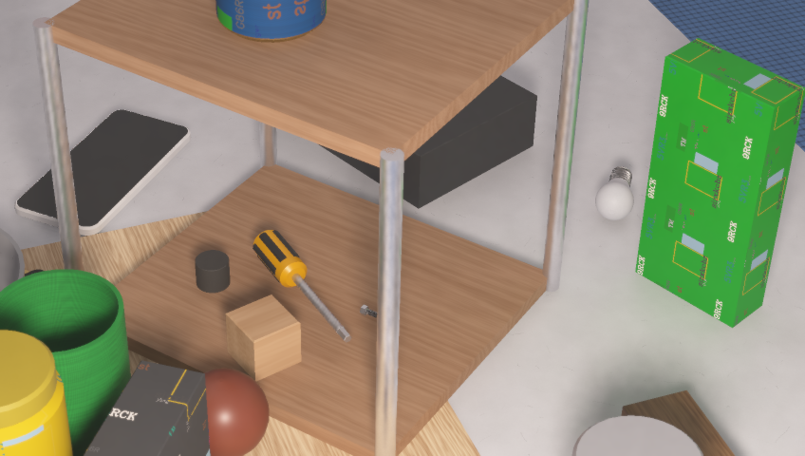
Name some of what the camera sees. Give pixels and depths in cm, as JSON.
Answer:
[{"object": "ball", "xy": [234, 412], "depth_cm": 99.5}, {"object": "bulb", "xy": [616, 195], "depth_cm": 122.4}]

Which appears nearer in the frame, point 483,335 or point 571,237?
point 483,335

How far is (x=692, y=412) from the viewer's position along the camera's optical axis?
102.9cm

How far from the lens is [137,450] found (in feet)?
2.923

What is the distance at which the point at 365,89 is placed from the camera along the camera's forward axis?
0.931 meters

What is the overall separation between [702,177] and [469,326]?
0.612 ft

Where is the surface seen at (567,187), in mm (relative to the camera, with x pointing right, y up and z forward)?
(112, 27, 1116)

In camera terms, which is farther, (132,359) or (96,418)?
(132,359)

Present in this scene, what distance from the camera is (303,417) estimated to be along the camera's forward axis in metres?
1.044

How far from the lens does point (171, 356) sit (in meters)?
1.087

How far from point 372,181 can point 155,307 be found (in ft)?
0.743

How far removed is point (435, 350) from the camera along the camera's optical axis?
1.099 meters

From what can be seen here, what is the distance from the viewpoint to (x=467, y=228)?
1230 millimetres

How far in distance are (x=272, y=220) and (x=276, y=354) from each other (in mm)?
167

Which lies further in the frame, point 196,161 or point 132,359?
point 196,161

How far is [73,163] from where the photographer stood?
1.271m

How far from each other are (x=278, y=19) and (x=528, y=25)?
153 mm

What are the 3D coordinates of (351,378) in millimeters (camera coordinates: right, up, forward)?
(-33, -98, 1074)
